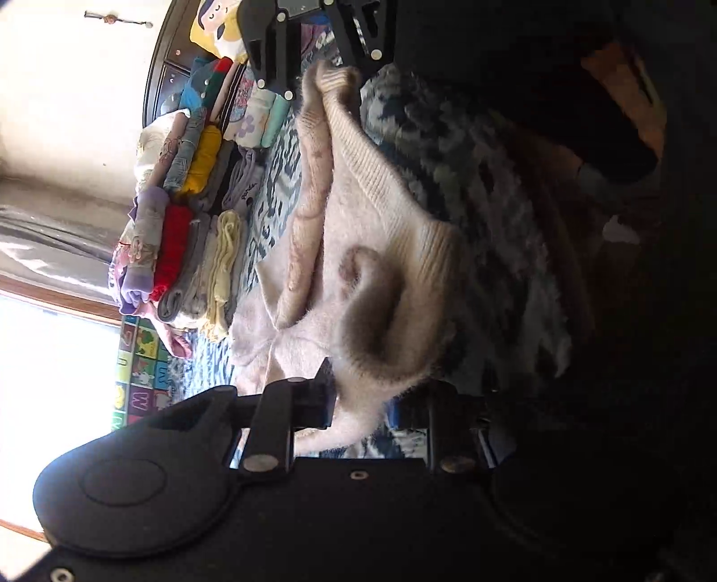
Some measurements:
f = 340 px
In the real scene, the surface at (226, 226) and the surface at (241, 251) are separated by 6.8 centimetres, point to point.
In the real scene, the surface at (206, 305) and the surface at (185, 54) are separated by 111.0 centimetres, point to point.
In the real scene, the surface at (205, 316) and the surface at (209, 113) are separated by 47.4 centimetres, point to point.
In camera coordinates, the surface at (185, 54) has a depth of 96.8 centimetres.
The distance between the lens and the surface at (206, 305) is 64.7 centimetres.
